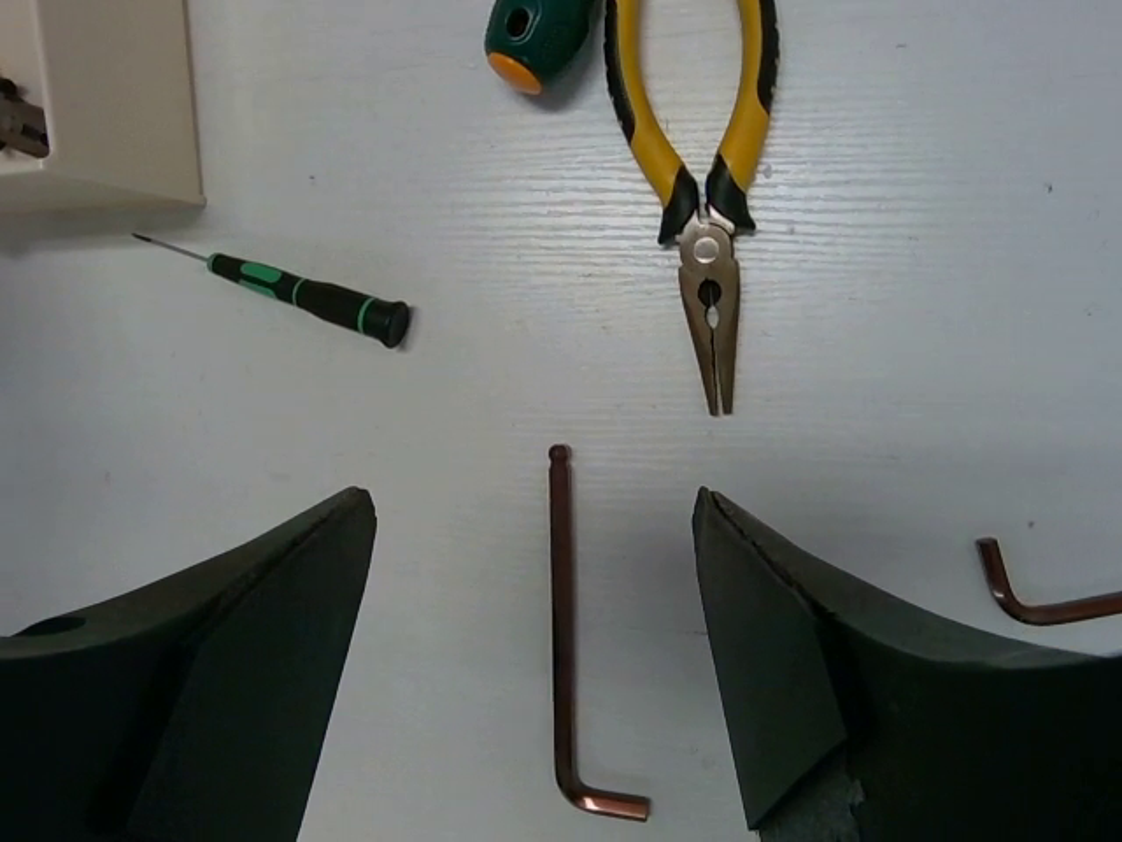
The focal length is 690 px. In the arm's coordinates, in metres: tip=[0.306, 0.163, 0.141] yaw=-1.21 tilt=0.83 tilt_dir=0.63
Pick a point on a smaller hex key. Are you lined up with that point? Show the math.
Smaller hex key: at (1049, 613)
Where the gripper would land if lowered straight down: (636, 442)
Error right in the picture ≈ 0.148 m
Error up in the picture ≈ -0.055 m
Picture right, in the arm's axes = (cos(yaw), sin(yaw)) = (cos(-1.21), sin(-1.21)) = (0.353, -0.936)
Picture up, in the arm's axes = (-sin(yaw), cos(yaw)) = (0.936, 0.353)
Move = error right × picture right + error up × picture up = 0.148 × (0.353, -0.936) + (-0.055) × (0.936, 0.353) = (0.001, -0.158) m
New position = tip + move = (0.306, 0.163) + (0.001, -0.158) = (0.307, 0.005) m
Distance to move = √(0.001² + (-0.158)²) = 0.158 m
Lined up (within 0.02 m)? 0.158 ≥ 0.02, so no
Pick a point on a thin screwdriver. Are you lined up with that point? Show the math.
Thin screwdriver: at (300, 295)
Where the gripper would land if lowered straight down: (636, 442)
Error right in the picture ≈ -0.140 m
Error up in the picture ≈ 0.058 m
Picture right, in the arm's axes = (cos(yaw), sin(yaw)) = (cos(-1.21), sin(-1.21)) = (0.353, -0.936)
Picture up, in the arm's axes = (-sin(yaw), cos(yaw)) = (0.936, 0.353)
Move = error right × picture right + error up × picture up = -0.140 × (0.353, -0.936) + 0.058 × (0.936, 0.353) = (0.005, 0.152) m
New position = tip + move = (0.306, 0.163) + (0.005, 0.152) = (0.311, 0.315) m
Distance to move = √(0.005² + 0.152²) = 0.152 m
Lined up (within 0.02 m)? 0.152 ≥ 0.02, so no
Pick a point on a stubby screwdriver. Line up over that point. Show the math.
Stubby screwdriver: at (528, 35)
Where the gripper would land if lowered straight down: (636, 442)
Error right in the picture ≈ -0.033 m
Error up in the picture ≈ 0.142 m
Picture right, in the arm's axes = (cos(yaw), sin(yaw)) = (cos(-1.21), sin(-1.21)) = (0.353, -0.936)
Picture up, in the arm's axes = (-sin(yaw), cos(yaw)) = (0.936, 0.353)
Move = error right × picture right + error up × picture up = -0.033 × (0.353, -0.936) + 0.142 × (0.936, 0.353) = (0.121, 0.081) m
New position = tip + move = (0.306, 0.163) + (0.121, 0.081) = (0.427, 0.244) m
Distance to move = √(0.121² + 0.081²) = 0.146 m
Already lined up (within 0.02 m)? 0.146 ≥ 0.02, so no
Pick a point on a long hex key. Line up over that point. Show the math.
Long hex key: at (561, 651)
Where the gripper would land if lowered straight down: (636, 442)
Error right in the picture ≈ -0.029 m
Error up in the picture ≈ -0.089 m
Picture right, in the arm's axes = (cos(yaw), sin(yaw)) = (cos(-1.21), sin(-1.21)) = (0.353, -0.936)
Picture up, in the arm's axes = (-sin(yaw), cos(yaw)) = (0.936, 0.353)
Move = error right × picture right + error up × picture up = -0.029 × (0.353, -0.936) + (-0.089) × (0.936, 0.353) = (-0.094, -0.004) m
New position = tip + move = (0.306, 0.163) + (-0.094, -0.004) = (0.212, 0.159) m
Distance to move = √((-0.094)² + (-0.004)²) = 0.094 m
Already lined up (within 0.02 m)? 0.094 ≥ 0.02, so no
